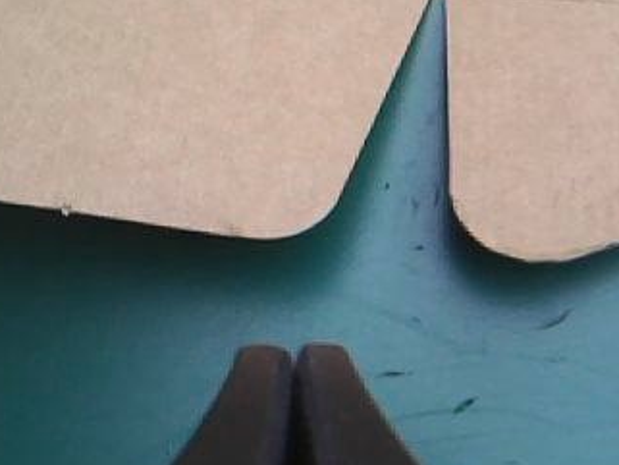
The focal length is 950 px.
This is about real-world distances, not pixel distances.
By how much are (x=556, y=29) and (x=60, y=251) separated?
15.0 cm

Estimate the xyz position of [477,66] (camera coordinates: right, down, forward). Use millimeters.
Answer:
(46, -45, 260)

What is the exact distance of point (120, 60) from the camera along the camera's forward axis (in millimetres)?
239

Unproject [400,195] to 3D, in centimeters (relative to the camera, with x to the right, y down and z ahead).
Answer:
(2.5, -1.0, 26.0)

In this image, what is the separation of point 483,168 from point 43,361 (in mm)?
124

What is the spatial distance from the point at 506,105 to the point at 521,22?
3.0 cm

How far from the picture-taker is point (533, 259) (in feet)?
0.74

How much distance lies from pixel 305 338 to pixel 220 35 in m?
0.08

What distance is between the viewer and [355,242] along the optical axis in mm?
256

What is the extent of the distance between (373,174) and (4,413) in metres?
0.12

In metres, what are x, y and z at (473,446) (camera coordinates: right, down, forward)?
(0.040, 0.052, 0.239)

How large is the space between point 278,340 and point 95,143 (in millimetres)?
70

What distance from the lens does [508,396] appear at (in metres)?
0.24

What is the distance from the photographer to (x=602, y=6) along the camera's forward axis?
267 mm

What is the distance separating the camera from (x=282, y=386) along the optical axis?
0.347ft

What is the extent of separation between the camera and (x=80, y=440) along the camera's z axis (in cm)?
24.5

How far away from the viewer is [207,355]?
0.25m

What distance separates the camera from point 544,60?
0.848ft
